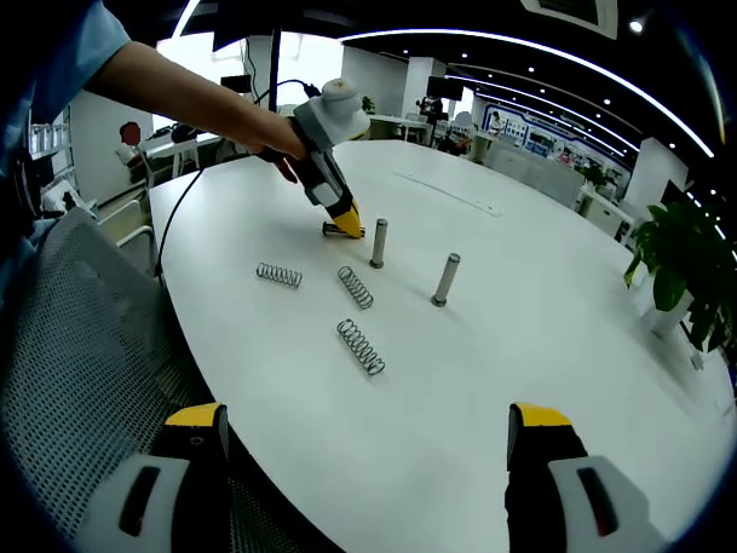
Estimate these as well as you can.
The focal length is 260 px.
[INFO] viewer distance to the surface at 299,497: 10.6 centimeters
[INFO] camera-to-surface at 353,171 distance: 61.1 centimeters
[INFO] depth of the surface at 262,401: 15.7 centimeters
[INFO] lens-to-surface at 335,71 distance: 376.0 centimeters
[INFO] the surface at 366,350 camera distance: 19.3 centimeters
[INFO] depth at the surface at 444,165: 83.8 centimeters
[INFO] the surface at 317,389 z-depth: 17.2 centimeters
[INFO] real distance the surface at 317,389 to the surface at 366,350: 4.8 centimeters
